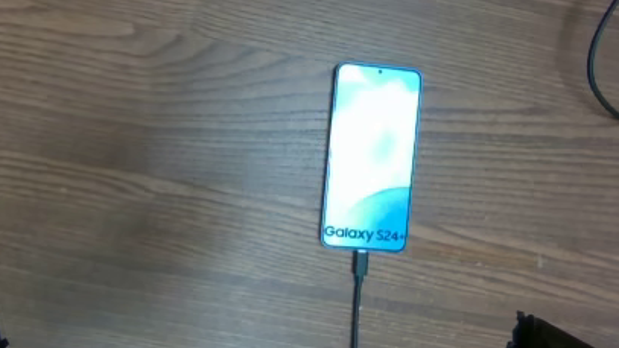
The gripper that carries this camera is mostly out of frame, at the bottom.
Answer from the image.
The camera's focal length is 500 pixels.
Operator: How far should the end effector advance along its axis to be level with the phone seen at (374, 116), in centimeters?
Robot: 32.8cm
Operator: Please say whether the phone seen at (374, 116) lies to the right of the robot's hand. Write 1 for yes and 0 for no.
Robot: 1
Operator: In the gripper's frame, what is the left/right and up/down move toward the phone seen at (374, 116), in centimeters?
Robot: right: 11.2cm and down: 7.1cm
